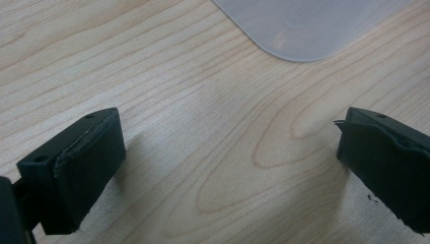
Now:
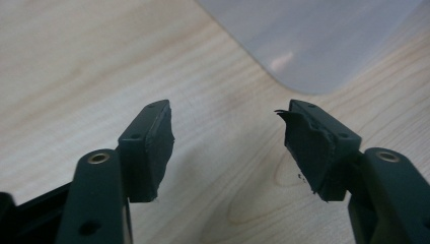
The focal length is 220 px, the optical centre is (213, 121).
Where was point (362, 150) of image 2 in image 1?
hidden
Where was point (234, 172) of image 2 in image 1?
[206, 151]
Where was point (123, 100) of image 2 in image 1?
[75, 68]
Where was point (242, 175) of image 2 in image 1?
[216, 155]
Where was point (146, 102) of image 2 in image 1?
[103, 70]
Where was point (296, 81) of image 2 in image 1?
[281, 48]
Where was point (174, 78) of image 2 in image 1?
[139, 44]
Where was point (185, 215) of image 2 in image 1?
[144, 202]
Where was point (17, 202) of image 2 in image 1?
out of view
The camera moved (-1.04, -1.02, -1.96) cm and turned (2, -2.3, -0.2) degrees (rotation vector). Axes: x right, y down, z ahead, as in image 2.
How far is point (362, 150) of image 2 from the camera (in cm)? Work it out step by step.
Same point in image 1: hidden, so can't triangulate
Estimated depth ≈ 12.1 cm
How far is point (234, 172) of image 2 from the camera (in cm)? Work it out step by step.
Same point in image 1: (206, 151)
Lens distortion: small
With the camera's turn undone = (206, 151) rotated by (-2, 2.3, 0.2) degrees = (215, 159)
Shift in x = 215 - 234 = -19 px
Pixels from centre = 215 - 213 = 2 px
Depth = (focal length · move right - pixels from centre · move ahead) / shift = (220 · (-1.04) - 2 · (-1.96)) / (-19) = (-228.8 - (-3.92)) / (-19) = -224.88 / (-19) = 11.8 cm
